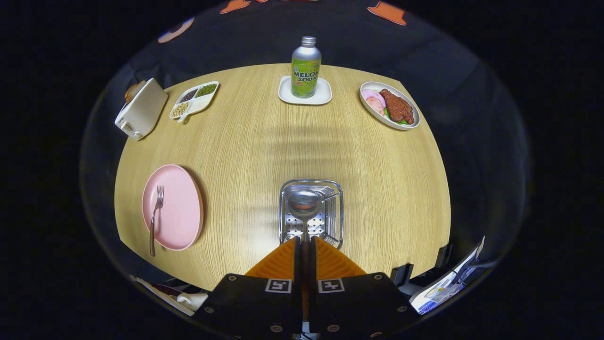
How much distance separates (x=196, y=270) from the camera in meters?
0.199

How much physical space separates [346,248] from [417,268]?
0.721 feet

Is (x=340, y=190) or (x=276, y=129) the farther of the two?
(x=276, y=129)

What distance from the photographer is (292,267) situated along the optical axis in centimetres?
8.8

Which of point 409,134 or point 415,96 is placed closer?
point 409,134

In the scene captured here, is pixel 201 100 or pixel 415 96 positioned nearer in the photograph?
pixel 201 100

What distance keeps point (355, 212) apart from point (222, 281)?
0.251 m

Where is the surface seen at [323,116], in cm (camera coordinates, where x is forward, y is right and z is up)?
(32.8, 4.2, 15.8)

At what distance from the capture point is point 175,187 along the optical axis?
24.8 centimetres

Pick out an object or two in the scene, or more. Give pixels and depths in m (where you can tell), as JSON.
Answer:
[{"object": "soda bottle", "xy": [306, 66], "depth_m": 0.228}, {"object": "fork", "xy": [152, 235]}, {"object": "pink plate", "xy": [173, 207]}, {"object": "toaster", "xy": [141, 109]}, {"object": "wire holder", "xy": [312, 213]}, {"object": "small white tray", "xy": [322, 95], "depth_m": 0.341}]

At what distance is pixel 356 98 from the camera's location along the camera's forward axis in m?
0.354

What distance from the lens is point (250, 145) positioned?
0.971 ft

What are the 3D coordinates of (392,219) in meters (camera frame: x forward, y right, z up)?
(0.265, 0.176, -0.099)

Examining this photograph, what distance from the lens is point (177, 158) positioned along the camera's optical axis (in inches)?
10.77

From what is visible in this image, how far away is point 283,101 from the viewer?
1.101 feet

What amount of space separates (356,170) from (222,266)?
341 mm

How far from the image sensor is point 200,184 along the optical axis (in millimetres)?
263

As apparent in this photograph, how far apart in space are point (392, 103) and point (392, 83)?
0.686 ft
